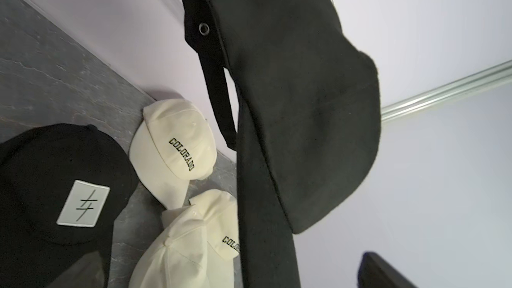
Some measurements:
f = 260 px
<question>Distance, please: fingertips to the black baseball cap at [60, 180]. (in cm)</question>
<answer>roughly 27.3 cm</answer>
